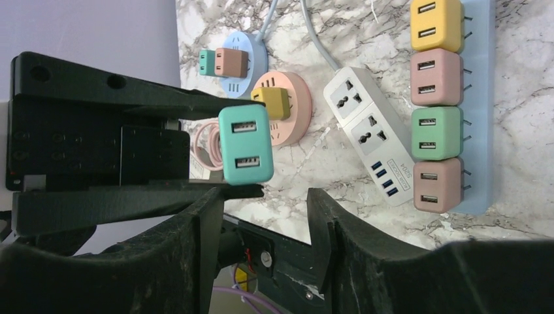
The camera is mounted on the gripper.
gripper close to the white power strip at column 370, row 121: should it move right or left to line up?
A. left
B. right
B.
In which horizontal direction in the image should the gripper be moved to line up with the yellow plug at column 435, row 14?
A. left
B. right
B.
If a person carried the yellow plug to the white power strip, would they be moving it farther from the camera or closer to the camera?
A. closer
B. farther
B.
